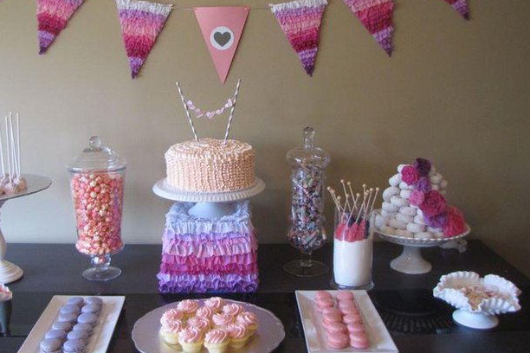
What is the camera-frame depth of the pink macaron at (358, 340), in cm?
110.6
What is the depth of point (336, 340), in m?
1.110
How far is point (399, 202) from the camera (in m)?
1.479
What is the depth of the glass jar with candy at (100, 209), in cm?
141.7
